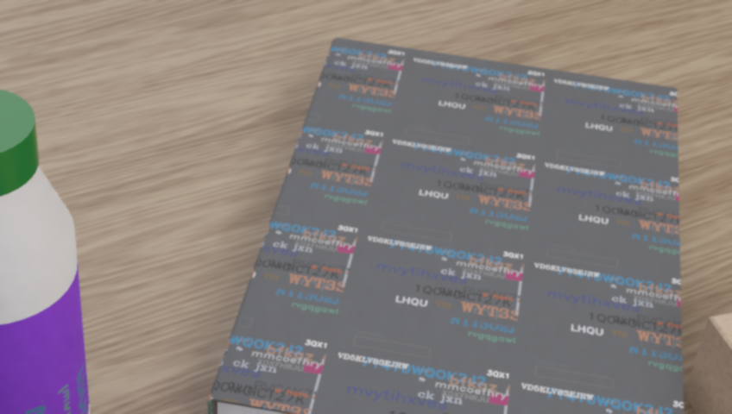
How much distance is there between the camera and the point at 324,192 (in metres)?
0.493

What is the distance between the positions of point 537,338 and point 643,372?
35 mm

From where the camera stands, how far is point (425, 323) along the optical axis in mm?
445

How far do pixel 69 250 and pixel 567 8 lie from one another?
0.338 meters

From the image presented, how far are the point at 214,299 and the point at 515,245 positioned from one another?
105 millimetres

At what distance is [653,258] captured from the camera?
0.477m

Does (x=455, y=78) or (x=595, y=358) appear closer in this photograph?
(x=595, y=358)

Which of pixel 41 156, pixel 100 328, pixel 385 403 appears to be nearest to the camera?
pixel 385 403

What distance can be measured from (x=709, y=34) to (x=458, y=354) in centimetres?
26.1

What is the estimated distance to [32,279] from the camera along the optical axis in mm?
352

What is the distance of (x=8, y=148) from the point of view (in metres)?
0.334

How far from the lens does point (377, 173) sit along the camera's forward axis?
50.3cm

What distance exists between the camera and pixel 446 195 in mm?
496

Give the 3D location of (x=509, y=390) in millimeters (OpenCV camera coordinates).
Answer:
(44, 56, 424)

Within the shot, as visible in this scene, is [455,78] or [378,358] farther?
[455,78]

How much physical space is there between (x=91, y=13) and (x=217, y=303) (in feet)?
0.630

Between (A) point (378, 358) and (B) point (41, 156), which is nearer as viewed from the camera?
(A) point (378, 358)

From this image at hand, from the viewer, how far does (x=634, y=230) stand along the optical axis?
48.8 cm

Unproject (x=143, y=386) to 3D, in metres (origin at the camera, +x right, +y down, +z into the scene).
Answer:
(-0.070, 0.057, 0.438)

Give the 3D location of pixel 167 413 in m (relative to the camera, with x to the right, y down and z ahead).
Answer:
(-0.061, 0.064, 0.430)

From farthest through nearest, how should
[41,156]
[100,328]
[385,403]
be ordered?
[41,156], [100,328], [385,403]

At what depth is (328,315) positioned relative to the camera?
44.4cm

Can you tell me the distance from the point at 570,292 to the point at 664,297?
3.2 centimetres
